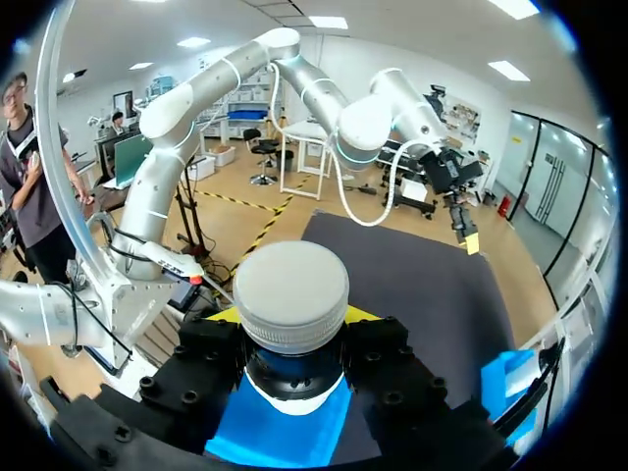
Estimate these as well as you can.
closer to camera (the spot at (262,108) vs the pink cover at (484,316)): not found
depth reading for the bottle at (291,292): 7 centimeters
